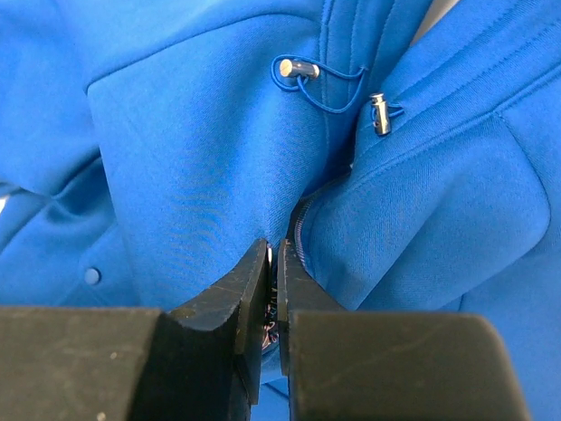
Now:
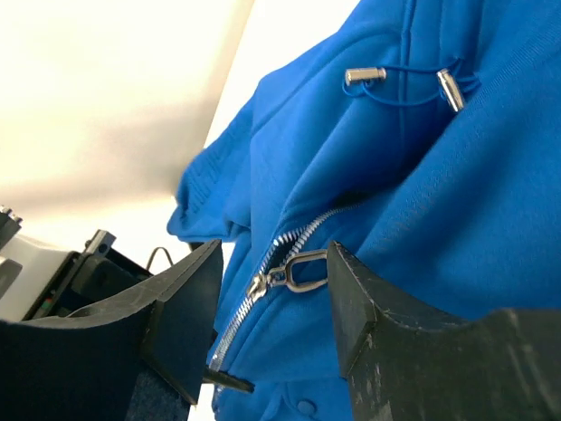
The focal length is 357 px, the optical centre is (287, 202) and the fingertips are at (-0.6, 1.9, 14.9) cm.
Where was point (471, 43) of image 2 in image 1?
[373, 56]
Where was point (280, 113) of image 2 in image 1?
[149, 63]
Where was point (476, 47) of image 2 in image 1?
[374, 60]
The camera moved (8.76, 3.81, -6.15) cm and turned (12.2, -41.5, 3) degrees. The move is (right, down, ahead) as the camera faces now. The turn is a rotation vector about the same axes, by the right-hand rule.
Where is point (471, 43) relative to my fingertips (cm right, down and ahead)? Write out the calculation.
Match in image 1: (373, 56)
Lens distortion: small
Without the rotation = (373, 56) rotated by (-12.2, 41.5, -3) degrees = (750, 64)
Disparity in x = 750 - 471 = 279 px
Pixels from centre = 750 - 287 = 463 px
Depth = (focal length × move right - pixels from centre × move ahead) / disparity = (357 × 8.76 - 463 × (-6.15)) / 279 = (3127.32 - (-2847.45)) / 279 = 5974.77 / 279 = 21.4 cm
Right of the camera ≈ 11.2 cm
Down from the camera ≈ -9.7 cm
Offset = (right, down, depth) - fingertips = (11.2, -9.7, 21.4) - (-0.6, 1.9, 14.9) = (11.8, -11.6, 6.5) cm
Would the fingertips close on that exact spot? no
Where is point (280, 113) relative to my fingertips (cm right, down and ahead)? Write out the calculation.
Match in image 1: (149, 63)
Lens distortion: small
Without the rotation = (149, 63) rotated by (-12.2, 41.5, -3) degrees = (416, 149)
Disparity in x = 416 - 280 = 136 px
Pixels from centre = 416 - 287 = 129 px
Depth = (focal length × move right - pixels from centre × move ahead) / disparity = (357 × 8.76 - 129 × (-6.15)) / 136 = (3127.32 - (-793.35)) / 136 = 3920.67 / 136 = 28.8 cm
Right of the camera = (x - centre x) × depth / focal length = (280 - 287) × 28.8 / 357 = -0.6 cm
Down from the camera = (y - centre y) × depth / focal length = (113 - 202) × 28.8 / 357 = -7.2 cm
Offset = (right, down, depth) - fingertips = (-0.6, -7.2, 28.8) - (-0.6, 1.9, 14.9) = (0.0, -9.1, 13.9) cm
Would the fingertips close on that exact spot? no
